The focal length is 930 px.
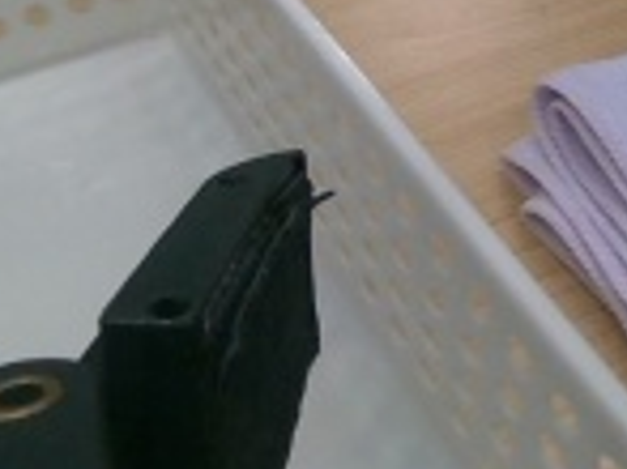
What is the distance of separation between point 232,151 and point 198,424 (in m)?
0.24

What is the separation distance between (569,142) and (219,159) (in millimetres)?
115

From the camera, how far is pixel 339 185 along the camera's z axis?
243 millimetres

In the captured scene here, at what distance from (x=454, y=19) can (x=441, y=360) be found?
0.18 metres

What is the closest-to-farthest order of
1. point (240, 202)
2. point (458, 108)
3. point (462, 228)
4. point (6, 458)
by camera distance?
1. point (6, 458)
2. point (240, 202)
3. point (462, 228)
4. point (458, 108)

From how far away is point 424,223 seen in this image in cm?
19.9

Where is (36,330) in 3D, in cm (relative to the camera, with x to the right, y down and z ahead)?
(-7.6, 2.6, 27.4)

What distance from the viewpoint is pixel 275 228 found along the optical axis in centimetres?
8.8

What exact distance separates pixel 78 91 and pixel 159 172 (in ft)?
0.17

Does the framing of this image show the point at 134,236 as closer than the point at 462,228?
No

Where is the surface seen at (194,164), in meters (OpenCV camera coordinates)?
(-0.038, -0.024, 0.311)

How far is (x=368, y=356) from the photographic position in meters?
0.26

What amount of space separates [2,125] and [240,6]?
10.9 cm

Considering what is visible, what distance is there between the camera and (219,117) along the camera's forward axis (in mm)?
324

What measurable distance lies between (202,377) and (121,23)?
0.966ft

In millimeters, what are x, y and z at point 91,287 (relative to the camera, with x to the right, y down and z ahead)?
(-63, 15, 282)

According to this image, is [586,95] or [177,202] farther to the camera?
[177,202]

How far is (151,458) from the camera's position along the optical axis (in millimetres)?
75

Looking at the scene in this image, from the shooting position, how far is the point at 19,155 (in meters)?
0.32

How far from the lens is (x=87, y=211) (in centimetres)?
30.1

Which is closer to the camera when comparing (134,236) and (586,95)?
(586,95)

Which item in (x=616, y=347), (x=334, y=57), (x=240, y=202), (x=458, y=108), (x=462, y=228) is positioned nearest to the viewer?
(x=240, y=202)

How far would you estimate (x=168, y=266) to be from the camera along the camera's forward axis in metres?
0.08
